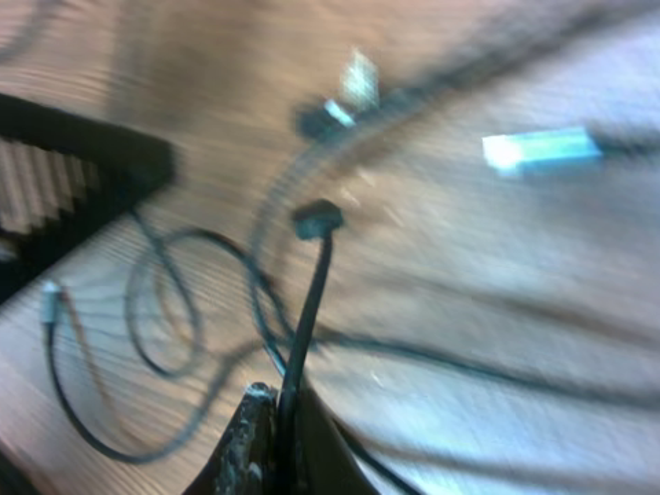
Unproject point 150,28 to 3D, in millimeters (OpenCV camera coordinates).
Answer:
(-95, -116, 227)

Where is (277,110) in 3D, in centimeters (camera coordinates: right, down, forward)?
(-2.3, -6.0, 19.2)

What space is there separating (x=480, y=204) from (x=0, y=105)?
0.15m

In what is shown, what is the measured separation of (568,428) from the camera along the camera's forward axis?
14.8 cm

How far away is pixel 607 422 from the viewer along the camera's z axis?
143 millimetres

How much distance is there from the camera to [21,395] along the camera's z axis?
33.0 cm

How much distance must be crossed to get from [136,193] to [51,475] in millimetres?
290

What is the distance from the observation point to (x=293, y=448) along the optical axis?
70 mm

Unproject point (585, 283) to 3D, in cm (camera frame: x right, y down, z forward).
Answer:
(7.7, 1.1, 14.3)

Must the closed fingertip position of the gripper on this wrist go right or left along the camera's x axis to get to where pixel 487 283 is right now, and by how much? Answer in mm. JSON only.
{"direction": "right", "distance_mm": 61}

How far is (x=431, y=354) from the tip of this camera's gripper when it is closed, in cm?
8.6

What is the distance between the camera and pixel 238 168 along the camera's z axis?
0.20 meters

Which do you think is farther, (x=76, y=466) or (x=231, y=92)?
(x=76, y=466)

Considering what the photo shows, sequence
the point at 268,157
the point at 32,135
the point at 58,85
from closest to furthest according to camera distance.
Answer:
the point at 32,135
the point at 268,157
the point at 58,85

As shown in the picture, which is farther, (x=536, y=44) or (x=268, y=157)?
(x=268, y=157)

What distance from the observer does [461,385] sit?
163mm

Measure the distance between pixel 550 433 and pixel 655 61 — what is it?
0.12m

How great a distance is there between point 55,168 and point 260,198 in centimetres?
9.0

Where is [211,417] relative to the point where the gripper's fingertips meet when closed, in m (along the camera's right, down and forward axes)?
(-0.053, 0.054, 0.132)

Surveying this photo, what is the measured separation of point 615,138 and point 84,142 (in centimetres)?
15.8

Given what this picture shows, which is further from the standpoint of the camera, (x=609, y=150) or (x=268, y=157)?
(x=268, y=157)

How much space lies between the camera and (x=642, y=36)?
0.430 feet

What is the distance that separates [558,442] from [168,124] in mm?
216

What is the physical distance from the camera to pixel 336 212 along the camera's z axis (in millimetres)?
182

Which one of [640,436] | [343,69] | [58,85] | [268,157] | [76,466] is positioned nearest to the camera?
[640,436]

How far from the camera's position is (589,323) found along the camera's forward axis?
0.14 m

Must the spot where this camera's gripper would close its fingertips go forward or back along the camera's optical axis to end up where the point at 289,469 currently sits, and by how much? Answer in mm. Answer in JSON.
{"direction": "back", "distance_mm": 25}
